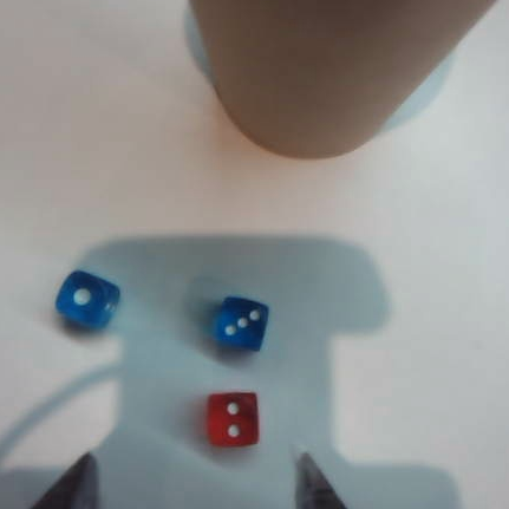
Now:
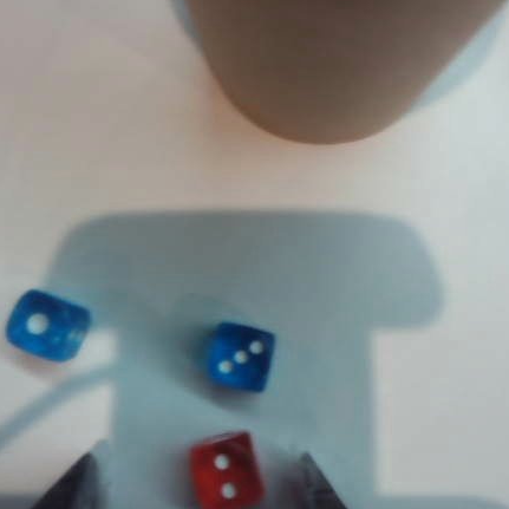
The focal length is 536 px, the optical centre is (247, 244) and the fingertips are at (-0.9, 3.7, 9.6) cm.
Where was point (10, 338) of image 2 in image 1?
[58, 308]
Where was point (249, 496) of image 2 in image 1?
[249, 438]
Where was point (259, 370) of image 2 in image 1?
[256, 334]
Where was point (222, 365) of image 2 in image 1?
[228, 329]
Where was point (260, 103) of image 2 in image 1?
[258, 126]
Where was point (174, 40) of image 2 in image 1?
[188, 72]
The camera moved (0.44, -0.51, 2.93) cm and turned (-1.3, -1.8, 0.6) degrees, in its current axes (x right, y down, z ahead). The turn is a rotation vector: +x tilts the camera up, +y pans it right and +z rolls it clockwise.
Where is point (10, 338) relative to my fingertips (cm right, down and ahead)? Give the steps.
Match in image 1: (58, 308)
Lens distortion: small
With the camera's turn undone = (58, 308) rotated by (1.3, 1.8, -0.6) degrees = (78, 297)
Disparity in x = 78 - 10 = 68 px
Pixels from centre = 78 - 247 = -169 px
Depth = (focal length * move right - pixels from centre * move ahead) / disparity = (536 * 0.44 - (-169) * 2.93) / 68 = (235.84 - (-495.17)) / 68 = 731.01 / 68 = 10.8 cm
Right of the camera = (x - centre x) * depth / focal length = (10 - 247) * 10.8 / 536 = -4.8 cm
Down from the camera = (y - centre y) * depth / focal length = (338 - 244) * 10.8 / 536 = 1.9 cm
From the fingertips = (right, down, depth) - fingertips = (-4.8, 1.9, 10.8) - (-0.9, 3.7, 9.6) = (-3.9, -1.8, 1.2) cm
If I closed now, would that point be between the fingertips? no
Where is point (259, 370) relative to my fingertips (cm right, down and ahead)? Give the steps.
Match in image 1: (256, 334)
Lens distortion: small
With the camera's turn undone = (256, 334) rotated by (1.3, 1.8, -0.6) degrees = (274, 321)
Disparity in y = 321 - 370 = -49 px
Pixels from centre = 321 - 244 = 77 px
Depth = (focal length * move down - pixels from centre * move ahead) / disparity = (536 * (-0.51) - 77 * 2.93) / (-49) = (-273.36 - 225.61) / (-49) = -498.97 / (-49) = 10.2 cm
Right of the camera = (x - centre x) * depth / focal length = (259 - 247) * 10.2 / 536 = 0.2 cm
Down from the camera = (y - centre y) * depth / focal length = (370 - 244) * 10.2 / 536 = 2.4 cm
From the fingertips = (right, down, depth) - fingertips = (0.2, 2.4, 10.2) - (-0.9, 3.7, 9.6) = (1.1, -1.3, 0.6) cm
If I closed now, would that point be between the fingertips? maybe
